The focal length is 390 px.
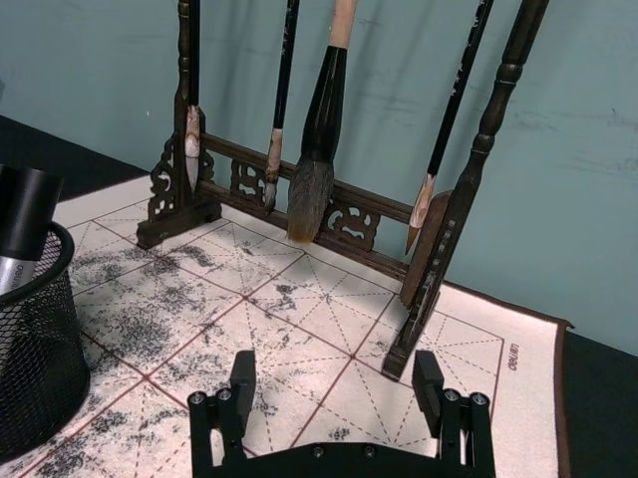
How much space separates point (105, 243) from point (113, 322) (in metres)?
0.112

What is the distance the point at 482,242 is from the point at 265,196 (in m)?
0.207

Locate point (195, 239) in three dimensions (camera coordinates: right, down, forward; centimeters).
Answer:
(-12.0, 0.0, 39.0)

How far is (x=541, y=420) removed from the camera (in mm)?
258

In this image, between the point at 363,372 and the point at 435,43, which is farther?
the point at 435,43

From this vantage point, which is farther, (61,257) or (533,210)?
(533,210)

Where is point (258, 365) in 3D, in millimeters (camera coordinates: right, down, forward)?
(-39, 86, 264)

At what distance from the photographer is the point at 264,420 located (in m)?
0.230

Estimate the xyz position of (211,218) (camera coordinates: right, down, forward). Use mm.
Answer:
(-114, -22, 426)

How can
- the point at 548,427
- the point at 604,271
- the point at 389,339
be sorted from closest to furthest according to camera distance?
the point at 548,427 < the point at 389,339 < the point at 604,271

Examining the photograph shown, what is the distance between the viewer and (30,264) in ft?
0.644

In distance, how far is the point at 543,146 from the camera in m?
0.322

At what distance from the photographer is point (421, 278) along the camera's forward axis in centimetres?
26.9

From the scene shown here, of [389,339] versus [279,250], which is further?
[279,250]

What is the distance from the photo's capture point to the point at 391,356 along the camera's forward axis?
0.887 ft

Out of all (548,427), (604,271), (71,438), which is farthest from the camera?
(604,271)

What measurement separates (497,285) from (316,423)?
0.235 metres

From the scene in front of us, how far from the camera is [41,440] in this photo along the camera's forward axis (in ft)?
0.652

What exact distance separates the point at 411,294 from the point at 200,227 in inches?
9.26

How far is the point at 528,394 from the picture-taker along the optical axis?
27.7 centimetres

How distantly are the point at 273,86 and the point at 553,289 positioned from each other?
33.8 centimetres

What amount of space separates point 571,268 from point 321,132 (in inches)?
10.04

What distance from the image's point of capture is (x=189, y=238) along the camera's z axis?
0.391 meters
